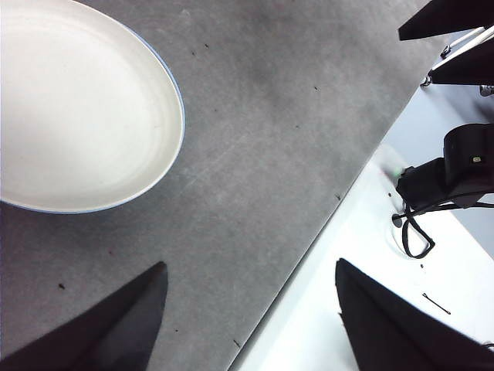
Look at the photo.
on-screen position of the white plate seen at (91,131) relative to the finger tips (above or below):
above
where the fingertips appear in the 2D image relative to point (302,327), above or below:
above
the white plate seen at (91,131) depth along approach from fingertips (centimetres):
20.2
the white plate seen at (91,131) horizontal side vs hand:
left
